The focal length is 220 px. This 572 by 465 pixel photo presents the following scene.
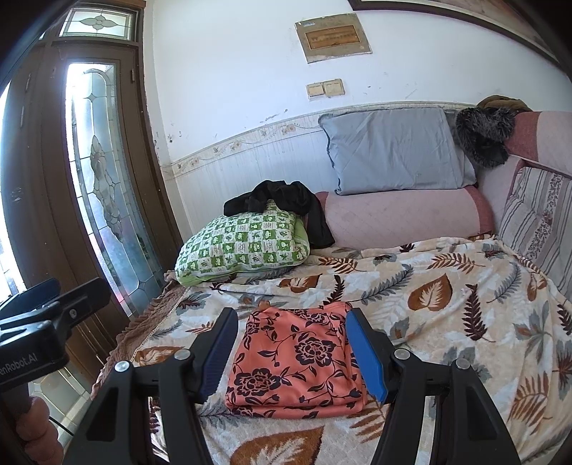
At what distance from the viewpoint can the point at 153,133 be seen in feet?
3.371

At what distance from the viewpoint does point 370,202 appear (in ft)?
2.561

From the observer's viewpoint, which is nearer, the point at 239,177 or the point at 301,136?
the point at 301,136

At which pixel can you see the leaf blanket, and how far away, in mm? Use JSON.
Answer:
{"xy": [447, 304], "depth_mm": 435}

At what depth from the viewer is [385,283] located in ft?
1.908

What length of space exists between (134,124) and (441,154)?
1.607m

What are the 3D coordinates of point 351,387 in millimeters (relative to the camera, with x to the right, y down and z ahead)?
(96, 211, 285)

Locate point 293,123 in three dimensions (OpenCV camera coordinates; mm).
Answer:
(18, -615, 925)

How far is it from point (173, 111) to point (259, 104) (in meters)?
0.599

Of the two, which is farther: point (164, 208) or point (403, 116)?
point (164, 208)

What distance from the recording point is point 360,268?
68.2 cm

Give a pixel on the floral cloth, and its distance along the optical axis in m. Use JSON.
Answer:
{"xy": [297, 358], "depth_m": 0.363}

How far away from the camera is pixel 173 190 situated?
4.012 ft

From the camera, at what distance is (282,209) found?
2.781 feet

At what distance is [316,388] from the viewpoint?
0.296m

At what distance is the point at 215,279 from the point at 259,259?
0.669 ft

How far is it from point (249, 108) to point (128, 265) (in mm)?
1024

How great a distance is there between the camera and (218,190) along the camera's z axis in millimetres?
1186

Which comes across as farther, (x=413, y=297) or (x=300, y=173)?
(x=300, y=173)
